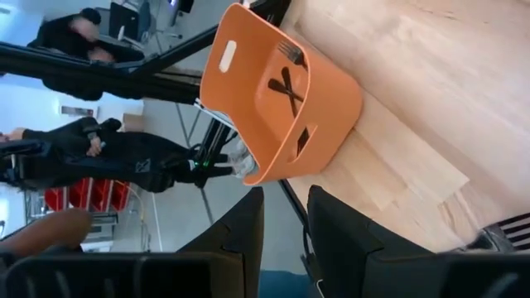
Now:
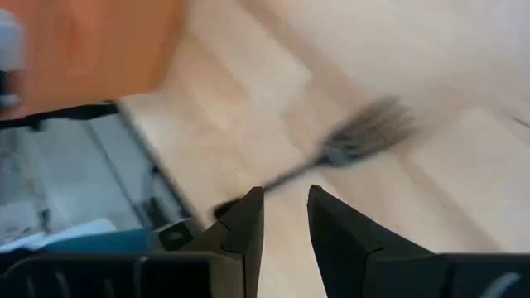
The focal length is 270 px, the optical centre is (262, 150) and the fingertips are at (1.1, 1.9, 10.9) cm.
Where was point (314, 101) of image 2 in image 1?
[472, 199]
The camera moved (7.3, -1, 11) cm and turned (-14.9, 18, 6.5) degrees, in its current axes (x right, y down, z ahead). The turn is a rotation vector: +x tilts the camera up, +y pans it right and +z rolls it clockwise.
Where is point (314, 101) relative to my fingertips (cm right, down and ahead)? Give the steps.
Match in image 1: (472, 199)
Lens distortion: too large to triangulate
Depth: about 18.9 cm
Right of the camera = (x - centre x) * depth / focal length = (314 - 262) * 18.9 / 270 = 3.6 cm
Down from the camera = (y - centre y) * depth / focal length = (101 - 150) * 18.9 / 270 = -3.4 cm
From the fingertips = (right, down, depth) - fingertips = (3.6, -3.4, 18.9) - (1.1, 1.9, 10.9) = (2.5, -5.3, 8.0) cm
If I closed now, would that point be between the fingertips? no
